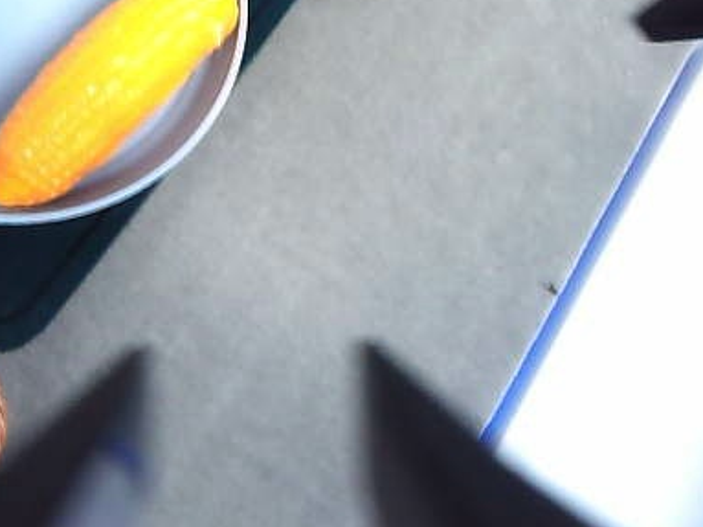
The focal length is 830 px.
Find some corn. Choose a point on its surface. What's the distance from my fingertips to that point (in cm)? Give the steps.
Where the fingertips would meet: at (262, 365), depth ~ 12.3 cm
Corn: at (116, 74), depth ~ 34.5 cm
Ahead = object depth - fingertip depth = 34.5 - 12.3 = 22.2 cm
Right of the fingertips ~ -5.9 cm
Down from the fingertips ~ -6.7 cm
Straight-line distance = sqrt(ahead**2 + right**2 + down**2) = sqrt(22.2**2 + (-5.9)**2 + (-6.7)**2) = 23.9 cm
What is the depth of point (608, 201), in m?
0.43
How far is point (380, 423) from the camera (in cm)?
10.1
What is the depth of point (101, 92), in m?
0.34
